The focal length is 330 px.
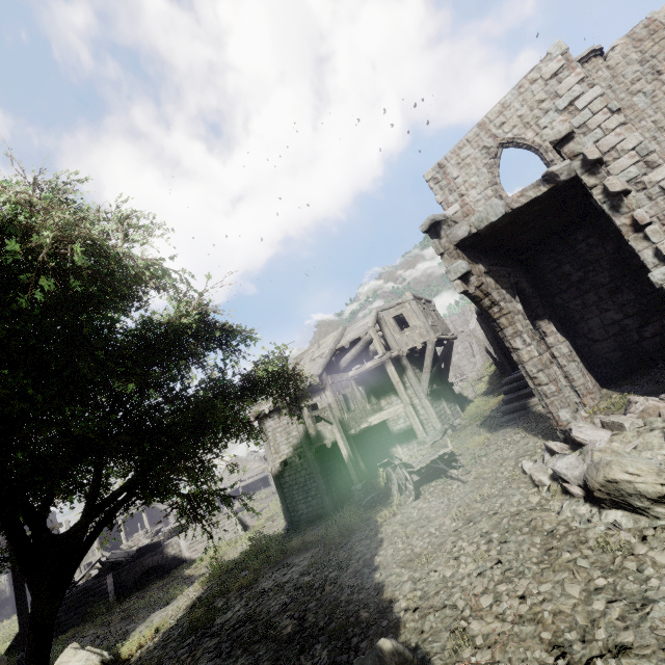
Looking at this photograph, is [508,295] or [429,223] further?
[508,295]

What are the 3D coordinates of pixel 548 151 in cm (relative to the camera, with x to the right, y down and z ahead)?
(763, -642, 1177)

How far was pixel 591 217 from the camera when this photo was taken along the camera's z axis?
11188 millimetres

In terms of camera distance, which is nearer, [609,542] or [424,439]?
[609,542]

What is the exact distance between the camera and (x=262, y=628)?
7.89 metres

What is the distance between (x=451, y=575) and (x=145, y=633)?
1144 centimetres

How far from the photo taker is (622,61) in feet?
34.7

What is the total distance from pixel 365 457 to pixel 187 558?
1424 centimetres

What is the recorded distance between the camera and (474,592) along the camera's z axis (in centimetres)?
526

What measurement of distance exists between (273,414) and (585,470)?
1472 cm

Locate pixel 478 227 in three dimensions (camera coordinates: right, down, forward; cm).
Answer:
(374, -270, 852)

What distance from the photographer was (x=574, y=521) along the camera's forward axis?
5629 mm

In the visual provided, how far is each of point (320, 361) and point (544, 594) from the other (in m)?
13.3

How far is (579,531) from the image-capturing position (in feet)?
17.5

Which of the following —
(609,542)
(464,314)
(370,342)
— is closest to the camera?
(609,542)

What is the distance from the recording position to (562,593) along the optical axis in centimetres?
440

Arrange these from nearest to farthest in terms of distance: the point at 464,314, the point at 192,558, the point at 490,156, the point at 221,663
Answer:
the point at 221,663 → the point at 490,156 → the point at 192,558 → the point at 464,314

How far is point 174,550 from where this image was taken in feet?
76.2

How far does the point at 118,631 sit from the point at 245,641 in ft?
40.0

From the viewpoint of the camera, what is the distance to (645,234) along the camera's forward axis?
6.96 m

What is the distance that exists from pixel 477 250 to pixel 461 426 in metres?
11.2

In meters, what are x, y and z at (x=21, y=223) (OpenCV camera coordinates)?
(-3.85, -1.34, 4.11)

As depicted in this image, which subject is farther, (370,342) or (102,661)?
(370,342)
